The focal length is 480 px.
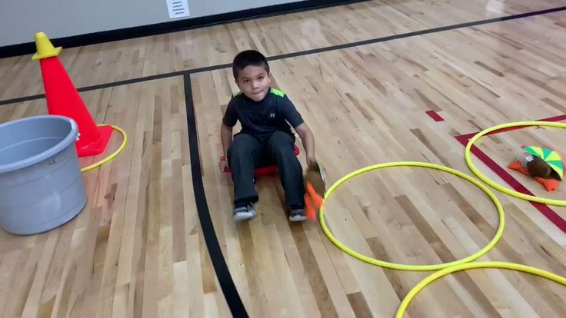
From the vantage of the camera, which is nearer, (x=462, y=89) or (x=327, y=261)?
(x=327, y=261)

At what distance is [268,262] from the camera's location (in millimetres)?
1694

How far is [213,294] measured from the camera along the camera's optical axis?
1.58 meters

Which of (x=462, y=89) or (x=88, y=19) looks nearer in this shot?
(x=462, y=89)

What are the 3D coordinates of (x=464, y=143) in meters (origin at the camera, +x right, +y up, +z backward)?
(0.85, 0.07, -2.28)

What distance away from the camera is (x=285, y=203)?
1.92 meters

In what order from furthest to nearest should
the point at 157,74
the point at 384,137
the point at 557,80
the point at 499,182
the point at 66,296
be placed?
the point at 157,74
the point at 557,80
the point at 384,137
the point at 499,182
the point at 66,296

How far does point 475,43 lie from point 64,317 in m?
3.15

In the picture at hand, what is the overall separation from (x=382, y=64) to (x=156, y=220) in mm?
2017

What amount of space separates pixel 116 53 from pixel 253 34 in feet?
3.98

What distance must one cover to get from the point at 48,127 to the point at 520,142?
212 centimetres

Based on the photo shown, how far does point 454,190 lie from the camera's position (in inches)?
77.1

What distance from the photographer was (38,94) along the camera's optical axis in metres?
3.48

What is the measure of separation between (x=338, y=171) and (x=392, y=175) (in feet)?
0.77

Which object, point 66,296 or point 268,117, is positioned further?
point 268,117

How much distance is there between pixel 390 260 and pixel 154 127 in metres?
1.64

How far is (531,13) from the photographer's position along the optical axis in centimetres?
397

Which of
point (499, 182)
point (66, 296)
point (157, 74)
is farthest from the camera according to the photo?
point (157, 74)

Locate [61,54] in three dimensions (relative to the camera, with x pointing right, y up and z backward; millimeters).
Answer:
(-1991, 935, -4344)

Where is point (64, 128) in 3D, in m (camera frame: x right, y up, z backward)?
(-0.93, 0.13, -2.06)

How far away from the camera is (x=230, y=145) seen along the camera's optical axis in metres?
2.01

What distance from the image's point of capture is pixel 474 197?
1.91 meters

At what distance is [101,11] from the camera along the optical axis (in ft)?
14.8
